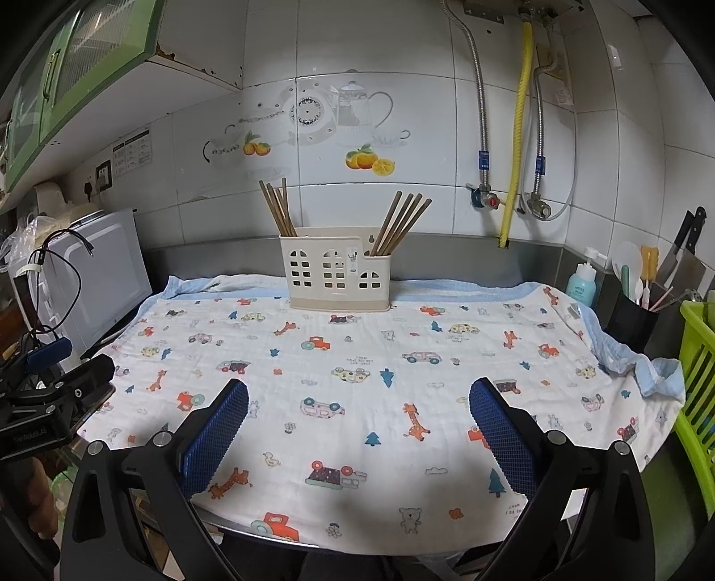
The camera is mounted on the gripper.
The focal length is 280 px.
Query: distance from camera to pixel (229, 84) (inches)? A rough figure will do. Just the number.
Result: 15
Query: I want to know how far pixel (372, 371) is from the camera. Use inches. A rough figure will do. Just the number.
Result: 14
Query: Next: pixel (327, 369) or pixel (418, 302), which is closer to the camera?
Result: pixel (327, 369)
